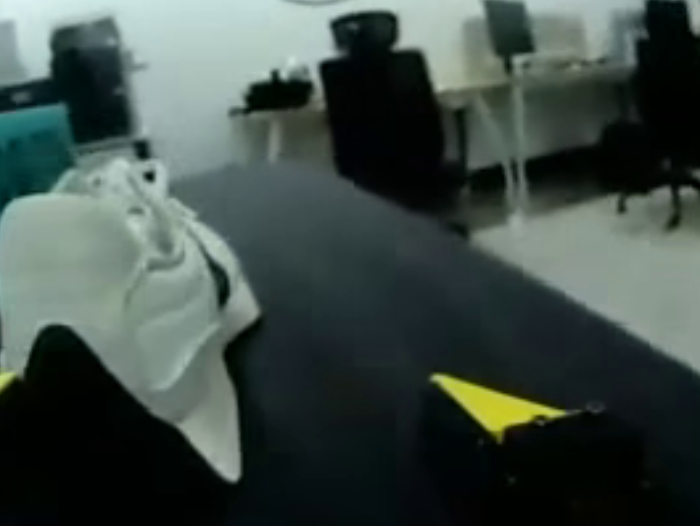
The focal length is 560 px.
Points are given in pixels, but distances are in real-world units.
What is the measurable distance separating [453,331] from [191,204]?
1.584ft

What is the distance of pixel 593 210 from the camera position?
9.509 feet

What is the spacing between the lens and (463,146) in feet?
8.450

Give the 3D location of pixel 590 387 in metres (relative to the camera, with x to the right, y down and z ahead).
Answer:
(0.109, 0.058, 0.230)

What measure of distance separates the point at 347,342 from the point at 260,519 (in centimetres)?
13.7

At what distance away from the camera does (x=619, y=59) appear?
3.635 metres

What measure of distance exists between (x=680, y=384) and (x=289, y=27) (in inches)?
123.93

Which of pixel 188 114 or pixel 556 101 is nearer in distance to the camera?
pixel 188 114

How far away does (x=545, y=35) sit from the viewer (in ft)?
11.175

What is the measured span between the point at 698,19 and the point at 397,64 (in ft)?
11.568

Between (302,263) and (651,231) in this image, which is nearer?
(302,263)

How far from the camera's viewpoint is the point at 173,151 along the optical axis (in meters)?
3.011

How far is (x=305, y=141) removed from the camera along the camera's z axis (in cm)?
316.4

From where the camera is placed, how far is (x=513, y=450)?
8.0 centimetres

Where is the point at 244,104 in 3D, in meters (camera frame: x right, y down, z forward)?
(-0.546, -0.831, 2.807)

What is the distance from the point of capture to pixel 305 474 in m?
0.202

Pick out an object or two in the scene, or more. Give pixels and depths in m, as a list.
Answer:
- sneaker (120, 289): 0.171 m

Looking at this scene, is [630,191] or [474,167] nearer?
[630,191]
